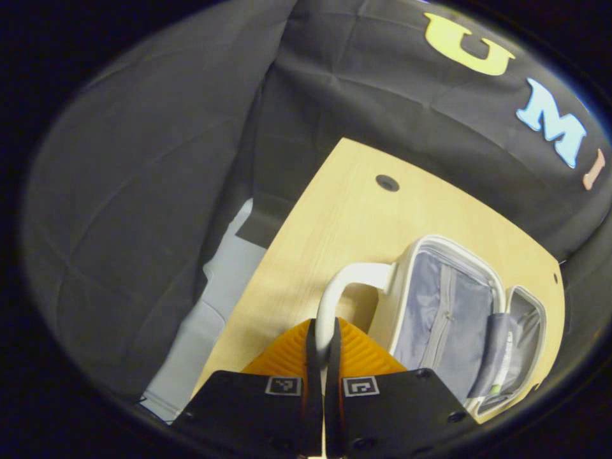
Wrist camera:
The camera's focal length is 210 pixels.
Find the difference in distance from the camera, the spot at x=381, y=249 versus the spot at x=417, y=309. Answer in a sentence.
I'd say 4.8 inches.
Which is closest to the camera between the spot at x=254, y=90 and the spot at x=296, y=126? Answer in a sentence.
The closer one is the spot at x=254, y=90.
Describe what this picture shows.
A gripper with orange fingers holds the white strap of an open, grey-lined case on a light wooden table, with dark fabric and colourful letters behind it.
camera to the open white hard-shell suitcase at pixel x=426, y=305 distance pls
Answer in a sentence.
The depth is 8.4 inches.
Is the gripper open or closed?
Closed
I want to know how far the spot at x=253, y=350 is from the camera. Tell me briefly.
About 8.1 inches.
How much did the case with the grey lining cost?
The photo can't tell me what the case cost.
